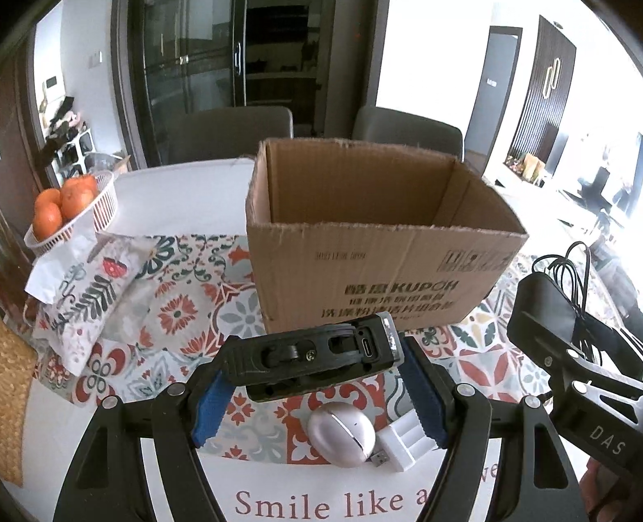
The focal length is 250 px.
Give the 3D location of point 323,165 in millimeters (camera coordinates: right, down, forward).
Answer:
(2, -104, 259)

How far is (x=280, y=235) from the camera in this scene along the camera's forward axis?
0.144 m

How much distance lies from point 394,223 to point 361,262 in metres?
0.185

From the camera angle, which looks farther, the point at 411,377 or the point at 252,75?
the point at 252,75

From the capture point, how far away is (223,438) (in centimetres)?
17.2

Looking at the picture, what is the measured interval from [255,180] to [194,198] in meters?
0.328

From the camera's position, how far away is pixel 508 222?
0.192 metres

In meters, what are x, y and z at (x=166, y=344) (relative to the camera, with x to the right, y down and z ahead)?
(-0.170, 0.089, 0.227)

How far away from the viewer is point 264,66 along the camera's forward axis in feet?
7.679

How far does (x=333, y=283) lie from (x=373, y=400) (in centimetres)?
12.5

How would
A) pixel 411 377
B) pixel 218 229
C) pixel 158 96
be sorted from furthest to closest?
pixel 158 96
pixel 218 229
pixel 411 377

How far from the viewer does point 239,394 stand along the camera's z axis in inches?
8.05

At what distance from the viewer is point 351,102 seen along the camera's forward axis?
131.6 cm

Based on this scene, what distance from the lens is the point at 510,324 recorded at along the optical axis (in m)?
0.110

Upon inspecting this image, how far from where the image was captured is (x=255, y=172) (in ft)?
0.606

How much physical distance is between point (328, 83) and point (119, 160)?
1407mm

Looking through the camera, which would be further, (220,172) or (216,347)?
(220,172)

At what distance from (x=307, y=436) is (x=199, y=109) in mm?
1653

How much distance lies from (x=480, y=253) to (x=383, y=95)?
1.297 m

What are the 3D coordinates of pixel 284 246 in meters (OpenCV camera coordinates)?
(-0.022, -0.009, 0.151)

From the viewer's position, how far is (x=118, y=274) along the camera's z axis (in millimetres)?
245

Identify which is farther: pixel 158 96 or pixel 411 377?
pixel 158 96

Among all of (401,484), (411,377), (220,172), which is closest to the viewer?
(411,377)
